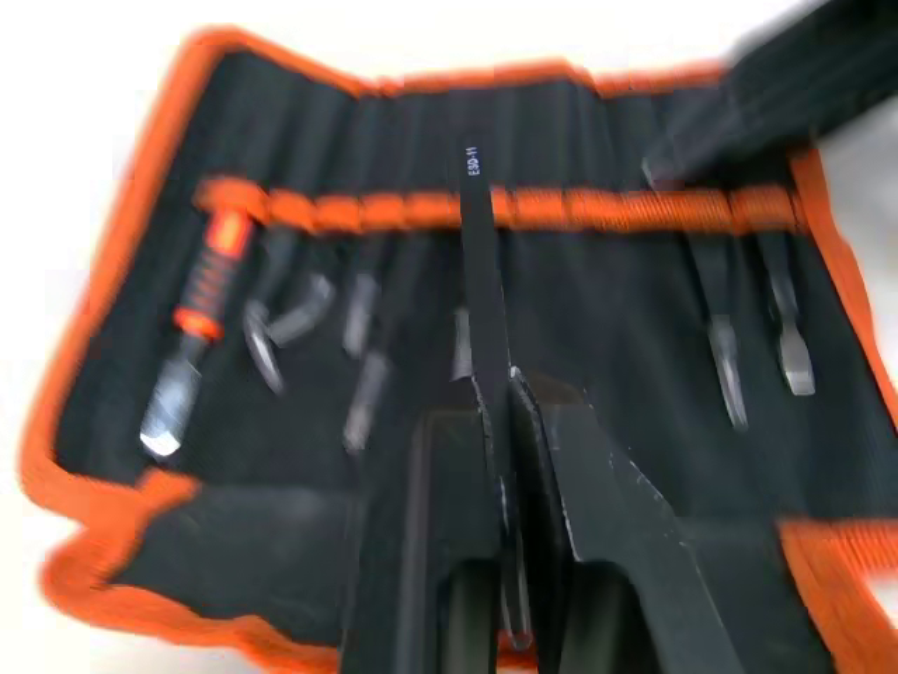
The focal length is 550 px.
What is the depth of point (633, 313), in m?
0.148
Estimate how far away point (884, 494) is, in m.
0.119
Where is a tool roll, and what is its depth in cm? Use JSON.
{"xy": [278, 322], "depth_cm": 16.0}
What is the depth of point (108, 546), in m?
0.123
